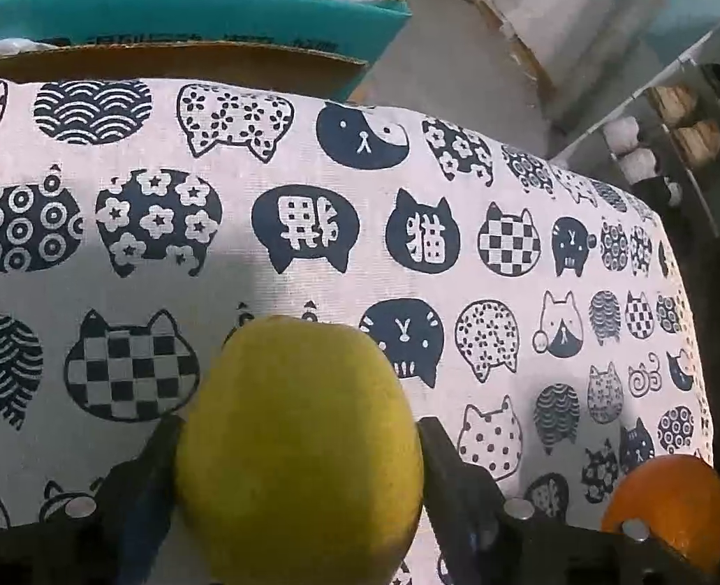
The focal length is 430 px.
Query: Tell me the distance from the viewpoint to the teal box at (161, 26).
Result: ~21.5 cm
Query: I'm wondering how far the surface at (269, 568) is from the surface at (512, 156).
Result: ~21.3 cm
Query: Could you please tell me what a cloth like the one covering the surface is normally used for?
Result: It is normally used to cover and protect a table or similar surface and to decorate it.
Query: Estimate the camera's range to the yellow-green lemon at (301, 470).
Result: ~8.0 cm
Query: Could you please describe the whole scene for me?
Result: A gripper is holding a yellow fruit above a surface covered with a printed cloth, and an orange fruit sits at the lower right. A teal box with a brown inner edge is at the top left. Beyond the cloth, there is a grey floor and a rack holding some items.
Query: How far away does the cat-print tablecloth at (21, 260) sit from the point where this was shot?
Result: ~9.9 cm
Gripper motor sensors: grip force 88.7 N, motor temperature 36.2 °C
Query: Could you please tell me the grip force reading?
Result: 88.7 N
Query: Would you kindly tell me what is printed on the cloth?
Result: The cloth is printed with dark blue cat designs filled with various patterns, such as checks, flowers and dots.
